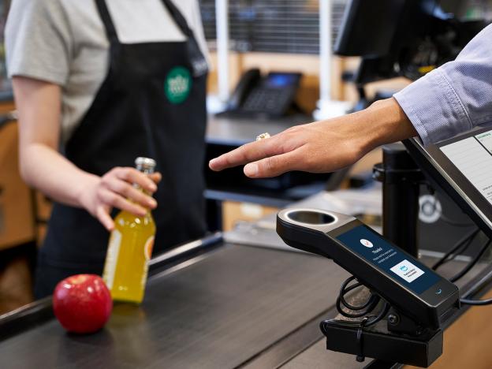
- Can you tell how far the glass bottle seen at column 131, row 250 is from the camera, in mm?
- roughly 1668 millimetres
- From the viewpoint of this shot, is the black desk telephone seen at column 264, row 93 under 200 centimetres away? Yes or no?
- no
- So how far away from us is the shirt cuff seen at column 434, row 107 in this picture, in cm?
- roughly 134.2 centimetres
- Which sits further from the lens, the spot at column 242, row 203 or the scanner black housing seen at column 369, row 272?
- the spot at column 242, row 203
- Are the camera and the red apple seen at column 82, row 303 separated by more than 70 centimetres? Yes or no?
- yes
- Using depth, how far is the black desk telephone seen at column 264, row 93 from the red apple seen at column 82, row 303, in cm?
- roughly 262.5 centimetres
